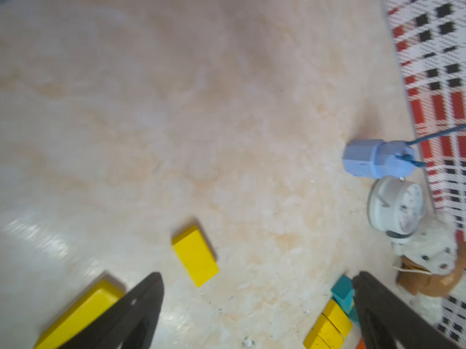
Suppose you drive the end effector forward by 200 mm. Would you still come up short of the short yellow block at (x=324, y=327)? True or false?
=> False.
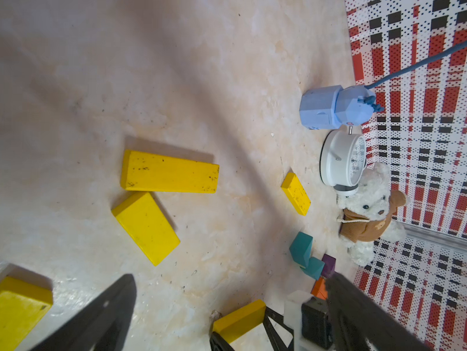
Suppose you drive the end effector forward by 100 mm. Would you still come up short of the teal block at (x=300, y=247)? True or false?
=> True.
